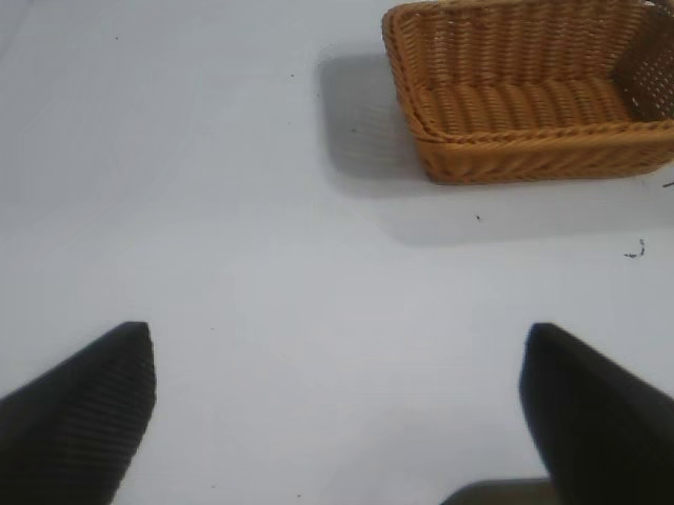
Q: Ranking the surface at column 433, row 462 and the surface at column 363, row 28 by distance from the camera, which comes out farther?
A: surface at column 363, row 28
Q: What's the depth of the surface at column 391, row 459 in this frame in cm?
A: 34.2
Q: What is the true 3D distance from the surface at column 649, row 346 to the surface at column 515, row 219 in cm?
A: 13.8
